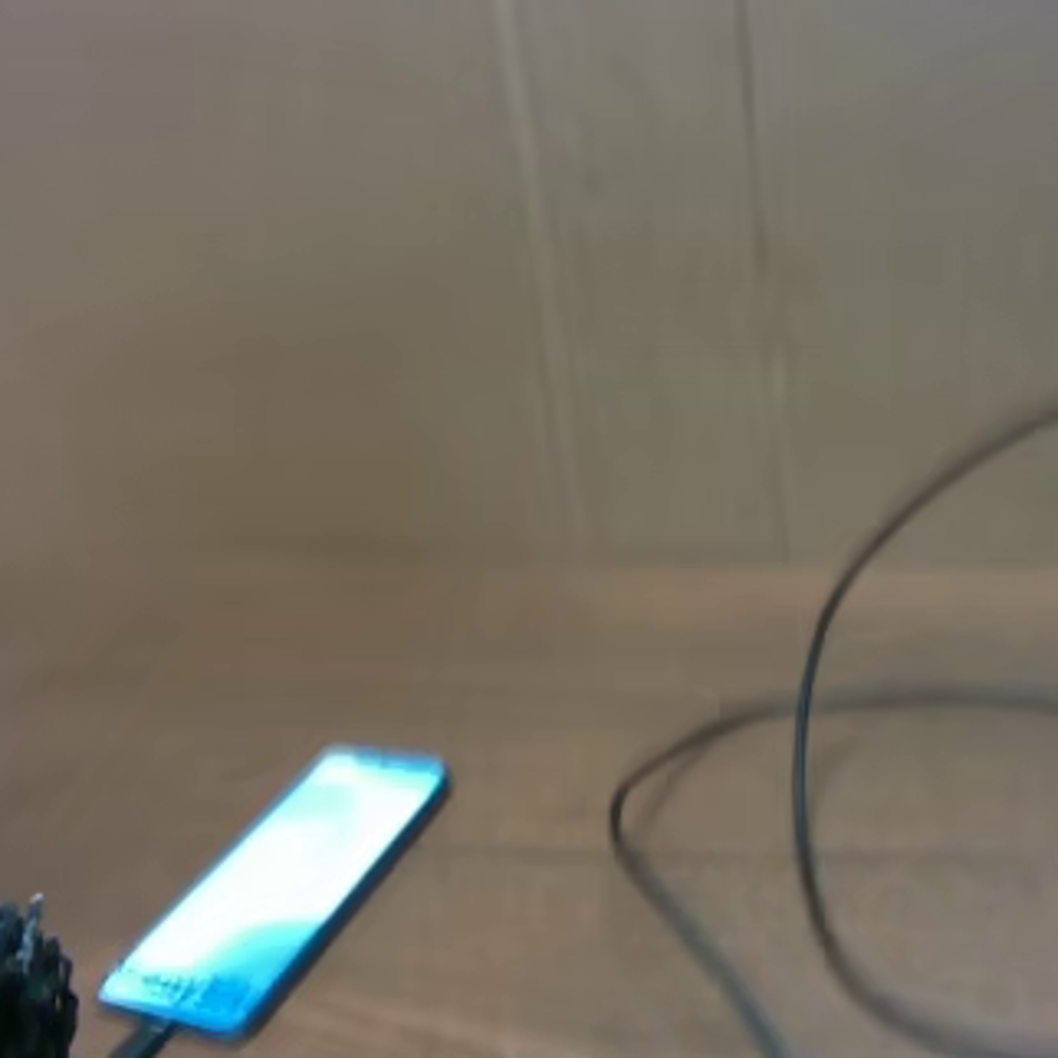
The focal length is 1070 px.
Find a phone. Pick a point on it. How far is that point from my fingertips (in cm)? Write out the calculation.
Where the fingertips would meet: pixel (602, 978), depth ≈ 9.5 cm
Phone: pixel (215, 967), depth ≈ 40.8 cm
Ahead = object depth - fingertip depth = 40.8 - 9.5 = 31.3 cm
Right of the fingertips ≈ -15.0 cm
Down from the fingertips ≈ 11.2 cm
Straight-line distance = sqrt(ahead^2 + right^2 + down^2) = sqrt(31.3^2 + (-15.0)^2 + 11.2^2) = 36.5 cm
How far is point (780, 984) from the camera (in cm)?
36.8
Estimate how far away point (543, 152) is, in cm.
62.1
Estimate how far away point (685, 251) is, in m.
0.615
